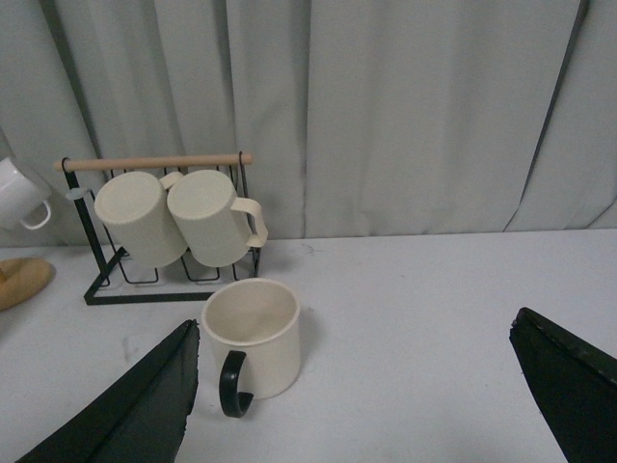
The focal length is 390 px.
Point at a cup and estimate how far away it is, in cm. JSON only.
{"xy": [249, 318], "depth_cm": 42.8}
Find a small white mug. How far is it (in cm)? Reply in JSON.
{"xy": [24, 190], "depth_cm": 48.2}
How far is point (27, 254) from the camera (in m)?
0.62
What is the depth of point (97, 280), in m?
0.54
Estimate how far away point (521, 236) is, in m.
0.62
